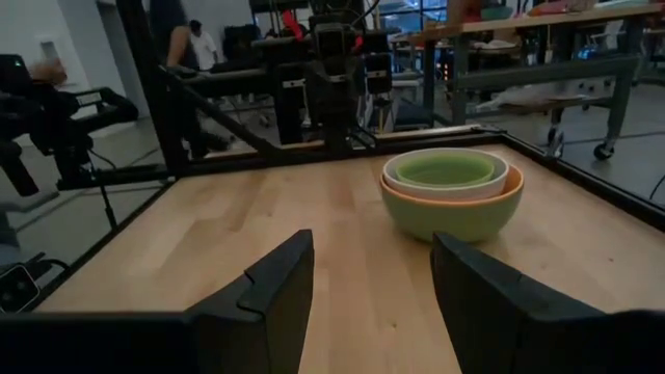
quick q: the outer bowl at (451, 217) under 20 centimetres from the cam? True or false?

False.

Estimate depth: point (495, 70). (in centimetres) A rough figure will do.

Maybe 212 centimetres.

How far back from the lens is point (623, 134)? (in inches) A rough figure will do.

Looks like 104 inches.

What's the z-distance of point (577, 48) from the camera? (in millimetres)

It's roughly 2251 millimetres from the lens.

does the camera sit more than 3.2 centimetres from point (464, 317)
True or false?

True.

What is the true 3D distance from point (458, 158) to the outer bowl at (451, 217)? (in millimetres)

Straight line: 138 millimetres.

